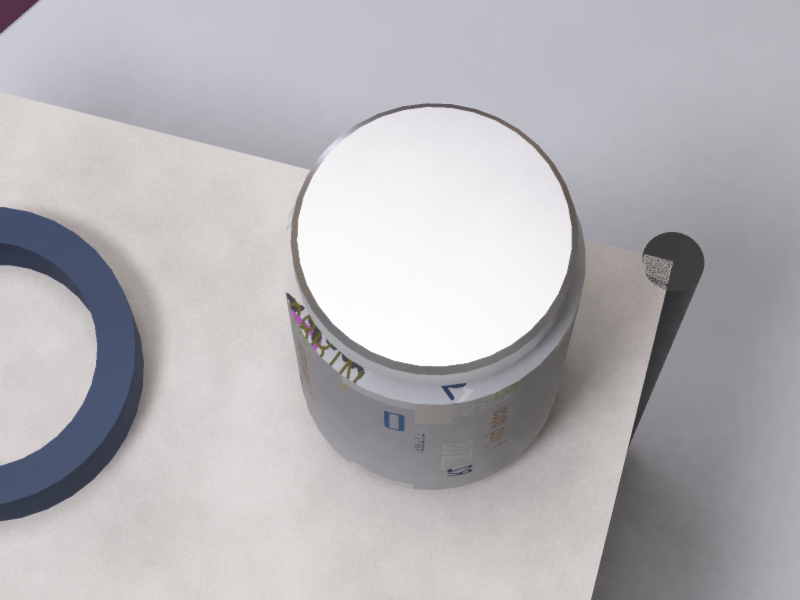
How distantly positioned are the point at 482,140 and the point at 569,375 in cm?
14.2

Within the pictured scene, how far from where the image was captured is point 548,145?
1031 mm

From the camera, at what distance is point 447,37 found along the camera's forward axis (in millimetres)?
1048

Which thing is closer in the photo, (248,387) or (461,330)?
(461,330)

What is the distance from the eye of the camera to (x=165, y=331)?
715 mm

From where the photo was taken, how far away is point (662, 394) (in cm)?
99.4

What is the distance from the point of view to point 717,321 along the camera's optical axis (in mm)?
1004

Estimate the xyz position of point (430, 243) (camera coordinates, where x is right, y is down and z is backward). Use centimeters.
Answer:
(0.8, -1.5, -58.2)

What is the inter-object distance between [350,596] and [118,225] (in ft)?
0.490

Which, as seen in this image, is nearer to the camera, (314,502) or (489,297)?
(489,297)

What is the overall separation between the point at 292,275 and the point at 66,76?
1.558 feet

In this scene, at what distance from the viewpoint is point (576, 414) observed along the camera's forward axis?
70.7 centimetres

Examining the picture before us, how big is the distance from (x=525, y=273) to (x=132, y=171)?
0.201 metres

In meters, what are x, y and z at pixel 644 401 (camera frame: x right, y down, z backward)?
(0.099, 0.041, -0.866)

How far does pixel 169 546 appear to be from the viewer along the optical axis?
694 millimetres

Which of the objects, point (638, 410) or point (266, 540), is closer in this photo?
point (266, 540)

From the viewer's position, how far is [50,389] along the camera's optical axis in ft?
2.328

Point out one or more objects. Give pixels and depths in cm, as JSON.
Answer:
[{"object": "jar", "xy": [432, 293], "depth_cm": 57.8}]
